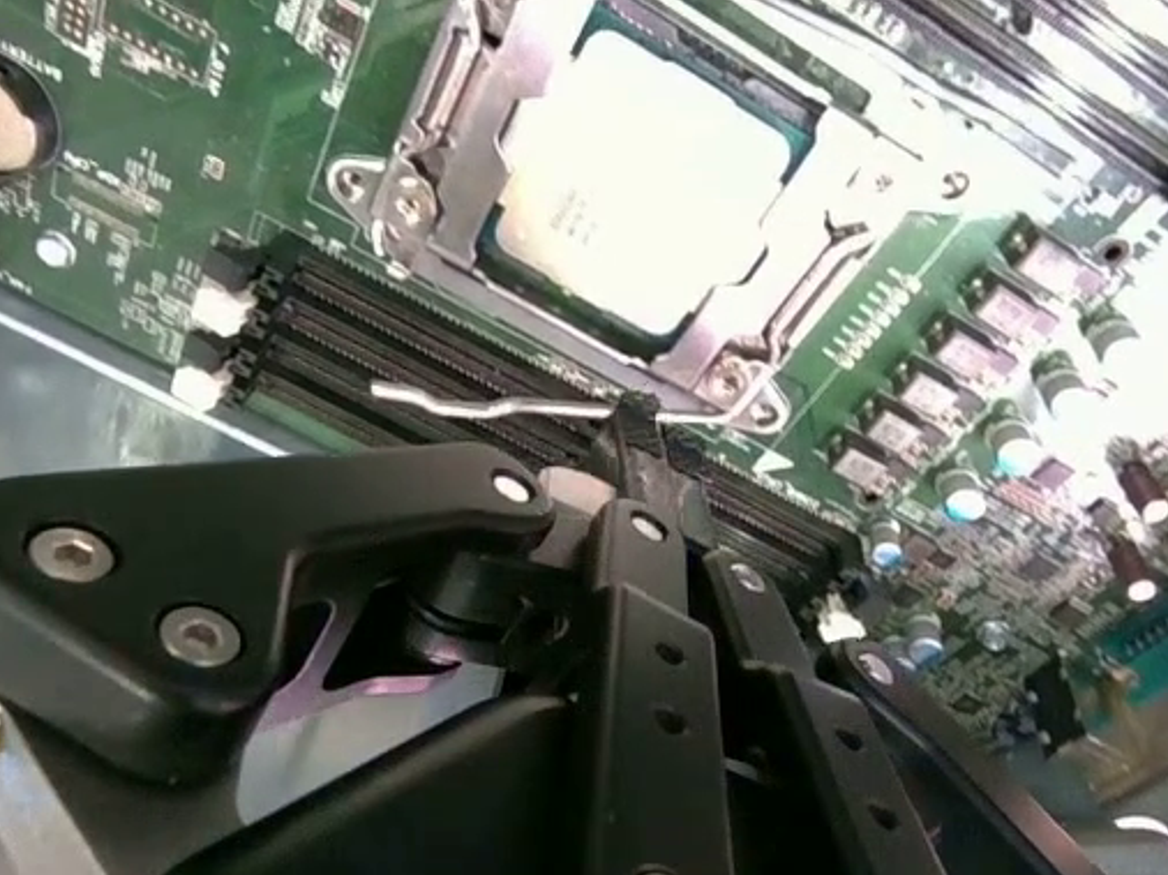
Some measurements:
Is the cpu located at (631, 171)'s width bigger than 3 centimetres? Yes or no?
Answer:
yes
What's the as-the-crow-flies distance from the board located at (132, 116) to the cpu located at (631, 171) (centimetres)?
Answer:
9.6 centimetres
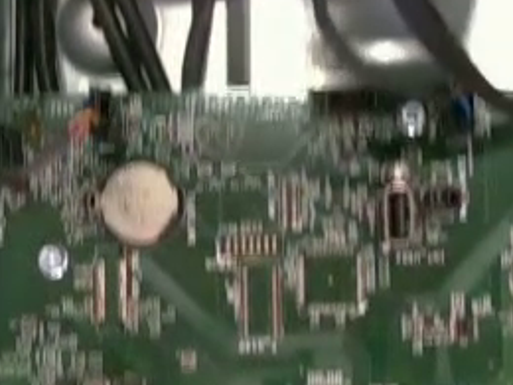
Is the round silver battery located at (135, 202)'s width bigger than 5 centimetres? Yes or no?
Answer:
no
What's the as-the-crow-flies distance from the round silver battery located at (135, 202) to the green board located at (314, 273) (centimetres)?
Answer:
4.9 centimetres
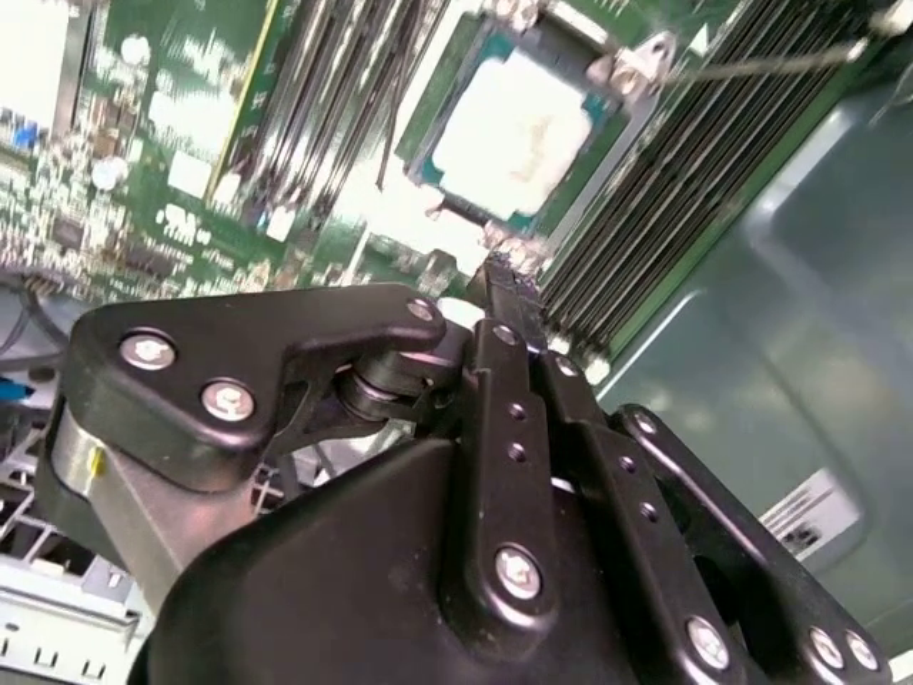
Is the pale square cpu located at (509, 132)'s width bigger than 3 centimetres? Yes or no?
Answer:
yes
